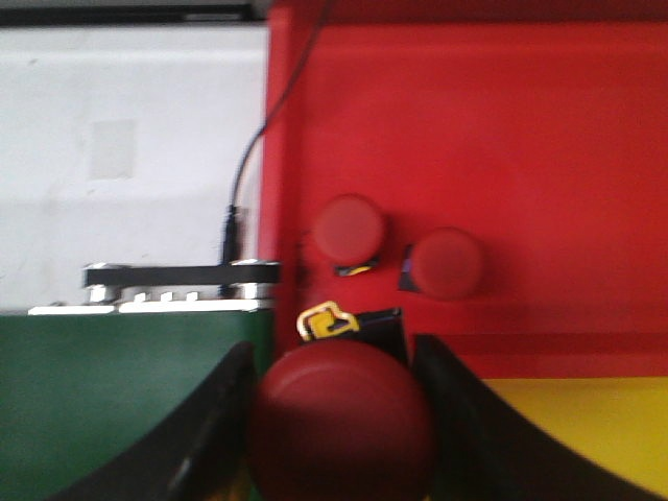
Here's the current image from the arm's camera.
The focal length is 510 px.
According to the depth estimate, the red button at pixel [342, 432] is 9.1 centimetres from the camera.
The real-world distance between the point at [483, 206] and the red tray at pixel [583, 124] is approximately 8.7 centimetres.
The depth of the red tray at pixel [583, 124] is 34.5 centimetres.
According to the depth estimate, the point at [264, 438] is 9.3 centimetres from the camera.
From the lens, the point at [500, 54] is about 35.4 centimetres away.
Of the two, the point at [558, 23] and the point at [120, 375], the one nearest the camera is the point at [120, 375].
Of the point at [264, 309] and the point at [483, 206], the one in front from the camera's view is the point at [264, 309].
